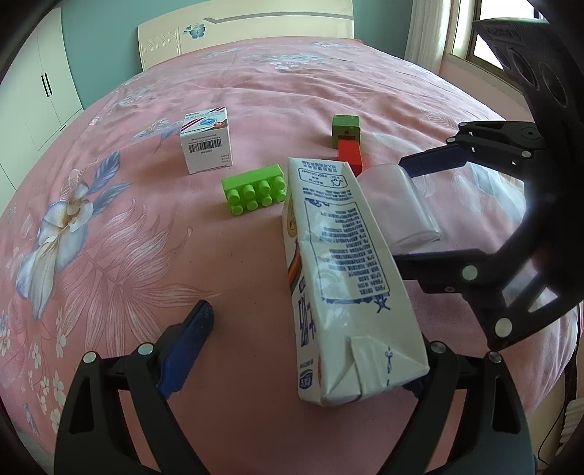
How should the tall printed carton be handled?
It should be grasped gently across its narrow sides so that its walls are not crushed.

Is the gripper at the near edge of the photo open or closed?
The gripper is open, with its two dark jaws spread apart.

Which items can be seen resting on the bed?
A tall printed carton, a small white box with a barcode, a bright green building brick, a dark green block, a red block and a whitish rounded object can be seen on the bed.

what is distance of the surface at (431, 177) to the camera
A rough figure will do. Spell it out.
eighteen centimetres

